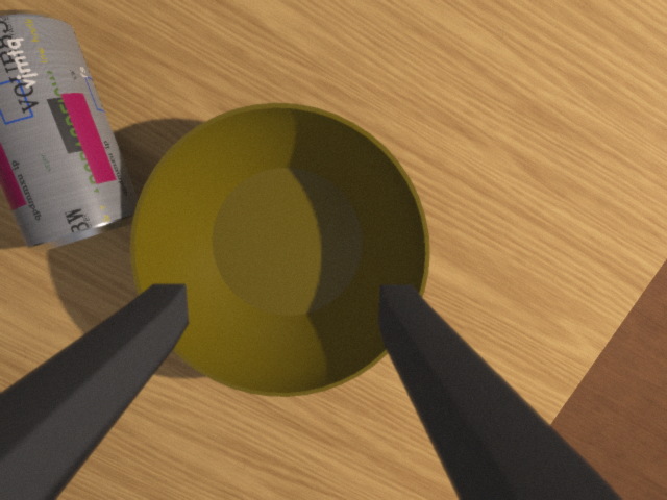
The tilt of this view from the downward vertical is 10°.
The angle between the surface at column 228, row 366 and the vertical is 25°.
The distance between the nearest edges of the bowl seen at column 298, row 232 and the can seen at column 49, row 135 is 0.4 in.
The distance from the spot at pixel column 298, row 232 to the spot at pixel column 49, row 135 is 6.0 in.
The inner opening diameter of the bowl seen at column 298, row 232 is 6.5 in.
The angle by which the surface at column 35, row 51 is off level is 42°.
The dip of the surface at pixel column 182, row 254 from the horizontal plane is 52°.
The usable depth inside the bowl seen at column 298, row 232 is 1.9 in.
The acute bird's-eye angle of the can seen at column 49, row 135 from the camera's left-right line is 73°.
